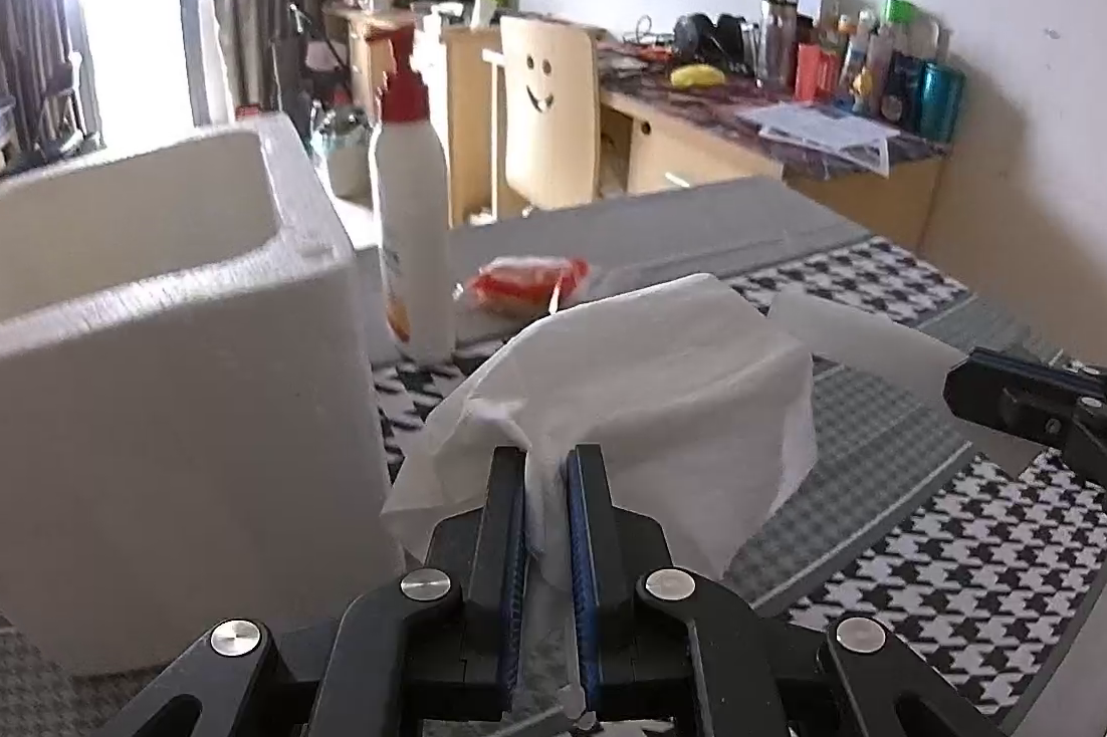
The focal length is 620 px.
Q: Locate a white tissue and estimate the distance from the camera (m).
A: (661, 410), 0.138m
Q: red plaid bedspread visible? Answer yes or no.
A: No.
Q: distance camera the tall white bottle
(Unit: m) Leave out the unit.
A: 0.326
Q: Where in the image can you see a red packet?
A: (530, 281)
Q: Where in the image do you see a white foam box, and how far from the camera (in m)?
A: (139, 370), 0.133m
